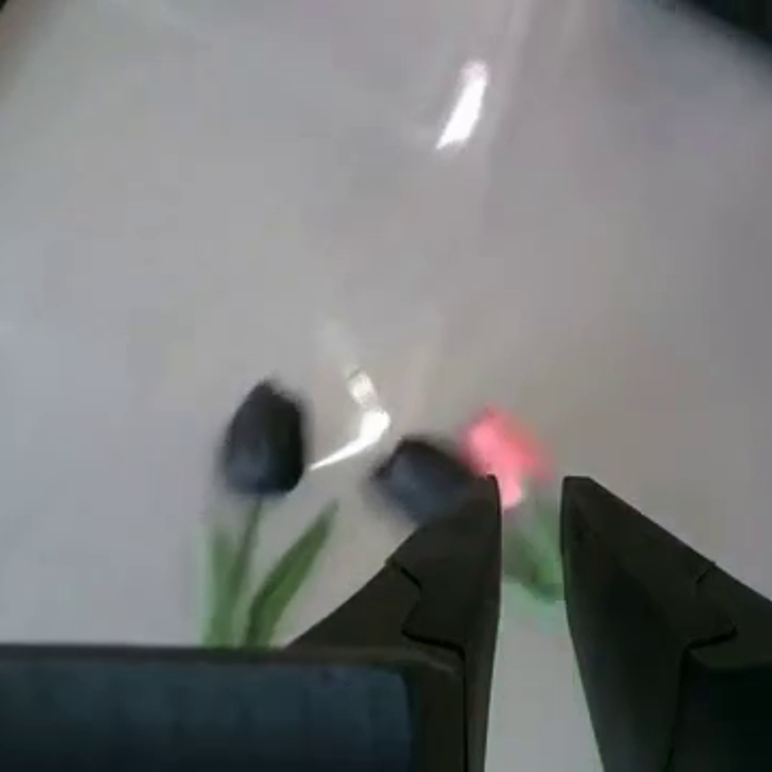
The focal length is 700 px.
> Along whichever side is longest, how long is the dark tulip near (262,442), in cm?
4.5
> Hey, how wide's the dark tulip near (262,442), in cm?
3.1
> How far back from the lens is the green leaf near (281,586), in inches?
11.4
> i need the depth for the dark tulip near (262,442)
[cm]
27.5
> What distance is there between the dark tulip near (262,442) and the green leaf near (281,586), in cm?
6.3
